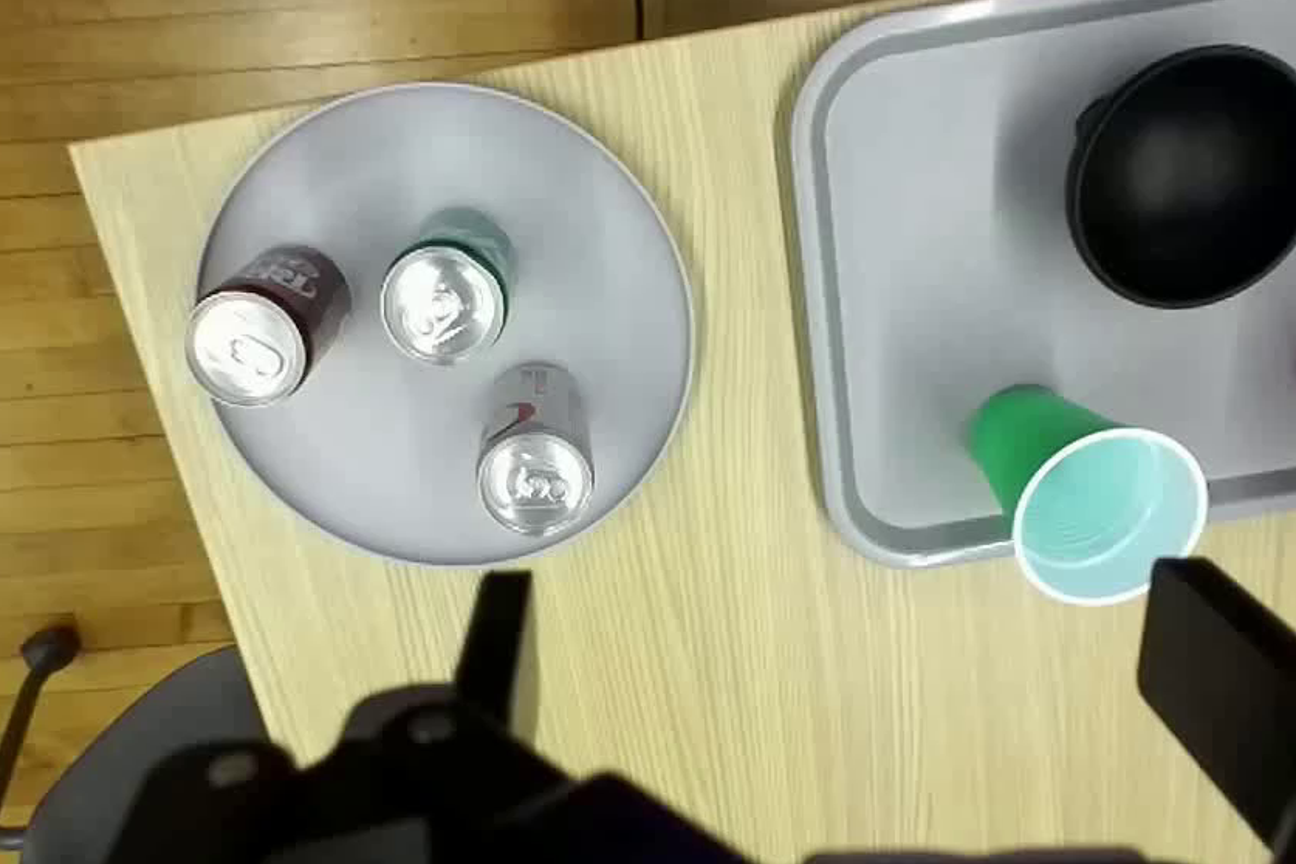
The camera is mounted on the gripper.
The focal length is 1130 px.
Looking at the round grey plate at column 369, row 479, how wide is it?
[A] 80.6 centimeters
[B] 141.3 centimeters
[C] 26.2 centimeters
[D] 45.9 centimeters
C
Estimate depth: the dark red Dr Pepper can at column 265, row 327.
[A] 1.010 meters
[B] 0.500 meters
B
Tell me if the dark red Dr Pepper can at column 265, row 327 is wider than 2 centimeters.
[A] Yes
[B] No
A
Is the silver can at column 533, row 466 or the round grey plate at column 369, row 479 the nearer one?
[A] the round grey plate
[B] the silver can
B
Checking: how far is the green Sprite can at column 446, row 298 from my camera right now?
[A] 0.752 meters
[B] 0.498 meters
B
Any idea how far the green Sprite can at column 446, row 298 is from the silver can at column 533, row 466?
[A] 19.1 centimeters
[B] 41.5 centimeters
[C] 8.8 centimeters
C
